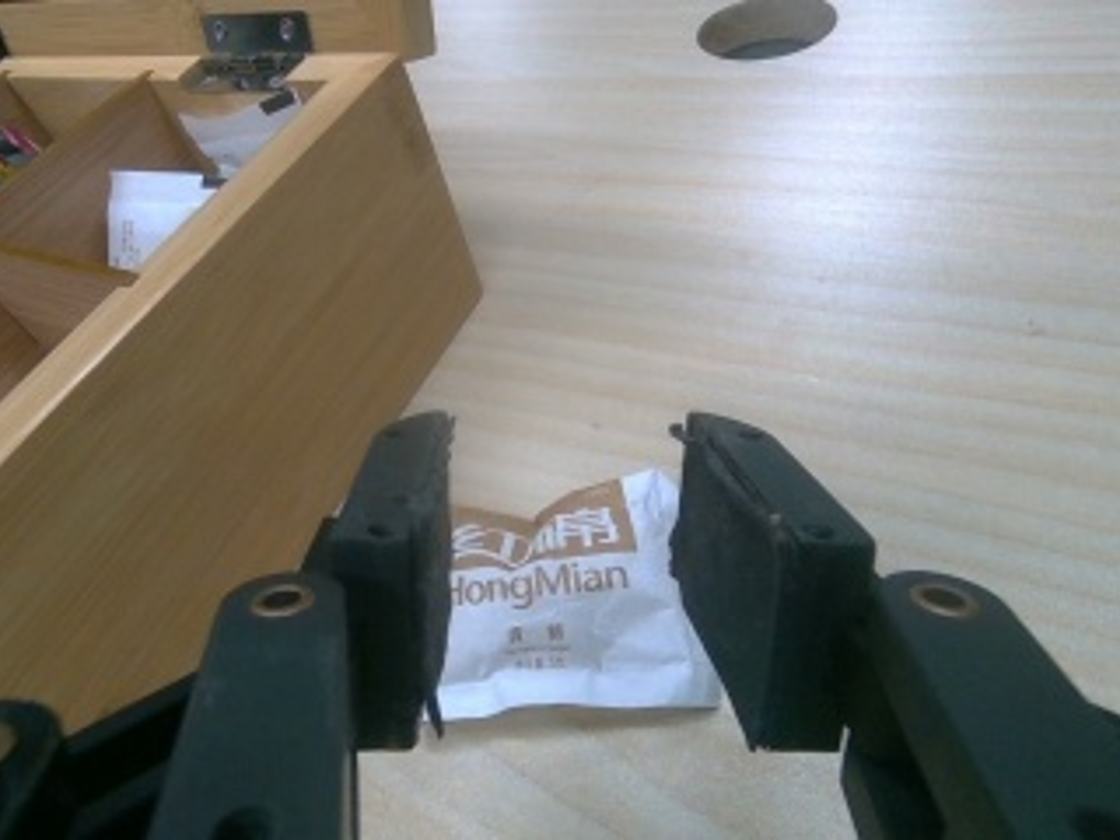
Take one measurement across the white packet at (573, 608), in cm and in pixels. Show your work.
True span: about 4.0 cm
Endpoints: (568, 499), (579, 702)
Span in pixels = sqrt((579 - 568)^2 + (702 - 499)^2) = 203 px
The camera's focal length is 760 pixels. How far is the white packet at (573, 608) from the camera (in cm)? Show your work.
Depth = focal length * true span / span in pixels = 760 * 4.0 / 203 = 15.0 cm
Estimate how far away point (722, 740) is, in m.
0.136
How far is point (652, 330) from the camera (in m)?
0.202
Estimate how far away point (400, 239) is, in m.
0.187
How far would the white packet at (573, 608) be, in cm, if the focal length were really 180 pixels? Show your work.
Depth = focal length * true span / span in pixels = 180 * 4.0 / 203 = 3.5 cm
